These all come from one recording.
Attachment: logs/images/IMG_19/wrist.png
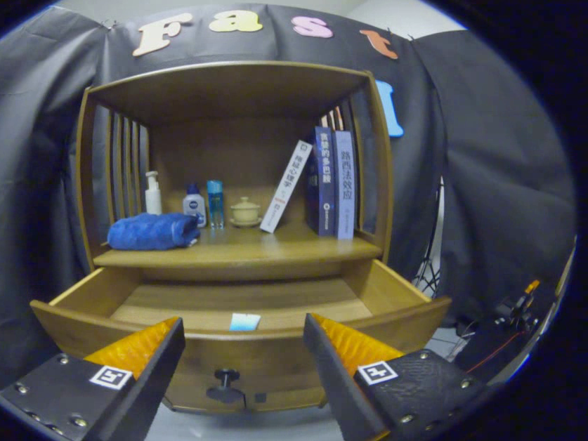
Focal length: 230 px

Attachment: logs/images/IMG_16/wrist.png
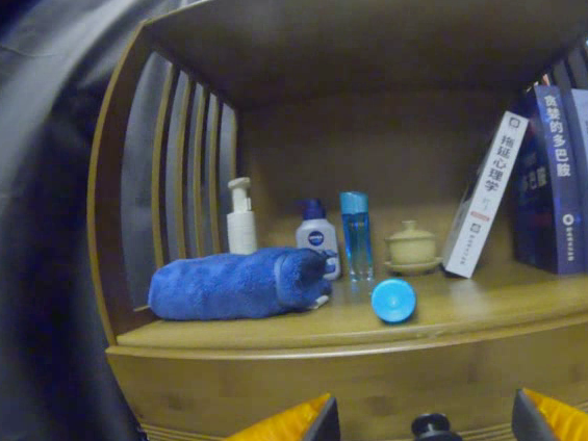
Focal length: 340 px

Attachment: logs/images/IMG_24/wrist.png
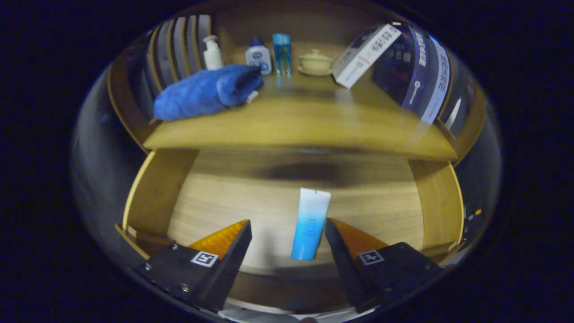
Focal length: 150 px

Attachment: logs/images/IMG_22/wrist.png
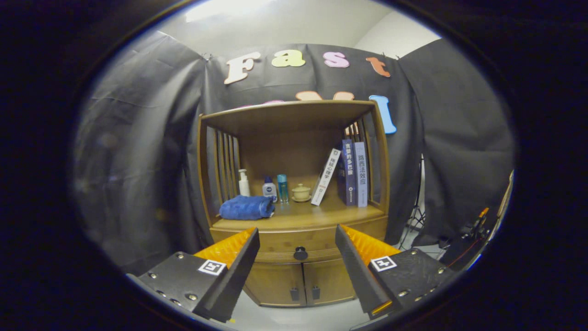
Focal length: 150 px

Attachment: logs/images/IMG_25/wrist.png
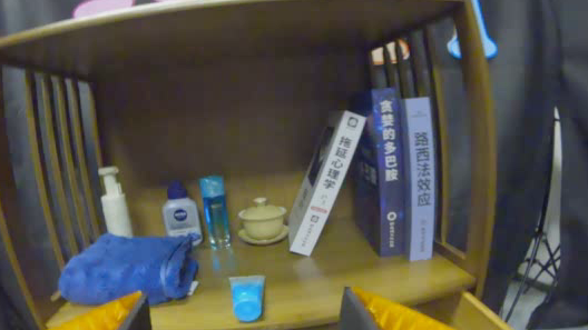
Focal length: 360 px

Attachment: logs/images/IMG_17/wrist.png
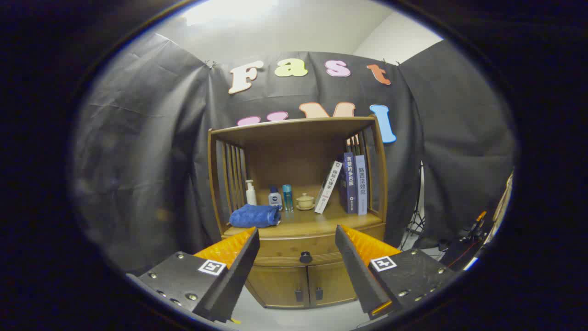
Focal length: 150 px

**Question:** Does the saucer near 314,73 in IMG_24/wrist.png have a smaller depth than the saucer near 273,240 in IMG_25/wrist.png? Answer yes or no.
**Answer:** Yes

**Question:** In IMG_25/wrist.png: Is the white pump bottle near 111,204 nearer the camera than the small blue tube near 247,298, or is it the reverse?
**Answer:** The small blue tube

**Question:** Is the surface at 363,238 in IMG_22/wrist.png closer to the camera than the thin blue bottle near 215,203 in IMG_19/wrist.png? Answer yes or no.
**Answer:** Yes

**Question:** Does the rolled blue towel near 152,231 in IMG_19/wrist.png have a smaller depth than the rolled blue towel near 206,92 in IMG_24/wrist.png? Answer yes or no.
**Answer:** No

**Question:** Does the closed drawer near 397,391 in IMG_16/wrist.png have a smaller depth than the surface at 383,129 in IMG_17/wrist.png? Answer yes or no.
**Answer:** Yes

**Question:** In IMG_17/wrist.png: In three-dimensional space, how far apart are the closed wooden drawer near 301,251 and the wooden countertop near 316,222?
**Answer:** About 136 mm

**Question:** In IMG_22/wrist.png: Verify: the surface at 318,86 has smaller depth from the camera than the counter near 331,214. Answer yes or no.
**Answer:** No

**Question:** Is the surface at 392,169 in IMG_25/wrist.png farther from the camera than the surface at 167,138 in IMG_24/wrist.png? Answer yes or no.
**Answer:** Yes

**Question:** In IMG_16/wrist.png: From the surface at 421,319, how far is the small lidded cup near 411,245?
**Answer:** About 229 mm

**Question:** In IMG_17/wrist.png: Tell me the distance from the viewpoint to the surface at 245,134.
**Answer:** About 487 mm

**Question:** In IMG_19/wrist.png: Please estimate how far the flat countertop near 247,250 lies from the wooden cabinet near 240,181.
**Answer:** About 334 mm

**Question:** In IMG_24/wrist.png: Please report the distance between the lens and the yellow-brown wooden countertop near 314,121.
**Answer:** About 166 mm

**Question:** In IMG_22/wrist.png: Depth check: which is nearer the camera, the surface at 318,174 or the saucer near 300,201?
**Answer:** The saucer near 300,201

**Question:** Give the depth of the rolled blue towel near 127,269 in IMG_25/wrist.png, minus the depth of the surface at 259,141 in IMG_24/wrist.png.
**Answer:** 246 mm

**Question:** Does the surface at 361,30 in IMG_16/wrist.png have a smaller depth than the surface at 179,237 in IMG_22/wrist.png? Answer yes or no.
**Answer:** Yes

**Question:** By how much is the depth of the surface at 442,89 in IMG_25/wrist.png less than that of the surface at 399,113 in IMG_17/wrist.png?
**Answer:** 368 mm

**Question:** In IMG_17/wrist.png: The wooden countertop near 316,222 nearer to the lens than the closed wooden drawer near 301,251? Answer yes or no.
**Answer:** No

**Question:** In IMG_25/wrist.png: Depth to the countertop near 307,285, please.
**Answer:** About 449 mm

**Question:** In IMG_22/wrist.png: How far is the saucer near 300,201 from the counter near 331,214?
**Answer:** About 192 mm

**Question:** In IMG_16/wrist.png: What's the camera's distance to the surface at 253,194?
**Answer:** About 613 mm

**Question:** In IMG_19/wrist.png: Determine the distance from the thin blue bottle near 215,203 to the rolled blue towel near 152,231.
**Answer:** About 237 mm

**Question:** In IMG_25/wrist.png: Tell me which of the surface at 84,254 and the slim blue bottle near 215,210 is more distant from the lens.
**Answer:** The slim blue bottle near 215,210

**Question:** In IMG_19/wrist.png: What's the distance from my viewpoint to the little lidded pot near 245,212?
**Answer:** About 571 mm

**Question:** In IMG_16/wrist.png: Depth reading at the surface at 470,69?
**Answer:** About 456 mm

